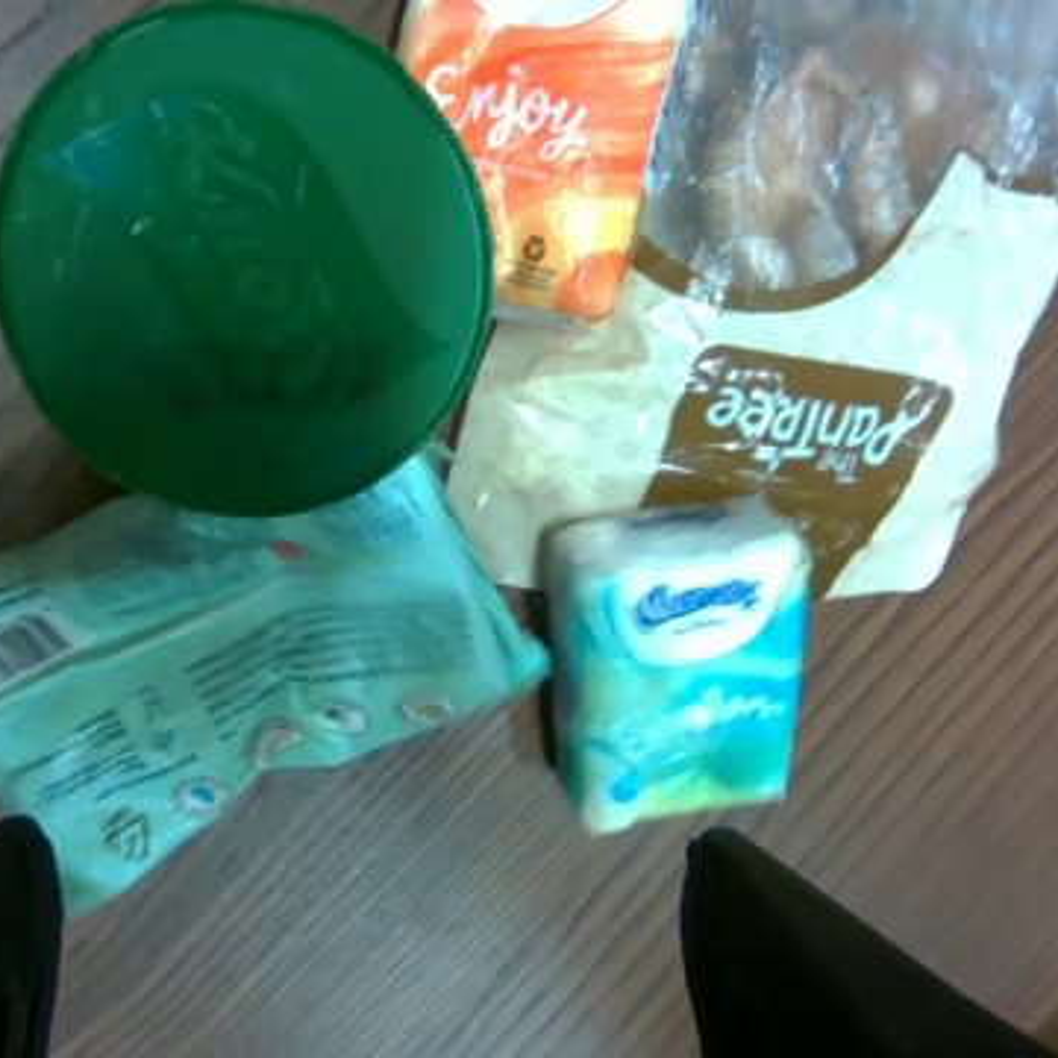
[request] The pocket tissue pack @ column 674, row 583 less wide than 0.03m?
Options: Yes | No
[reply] No
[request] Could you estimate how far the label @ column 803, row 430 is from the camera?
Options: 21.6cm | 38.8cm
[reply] 21.6cm
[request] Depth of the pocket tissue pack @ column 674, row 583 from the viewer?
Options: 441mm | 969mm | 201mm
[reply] 201mm
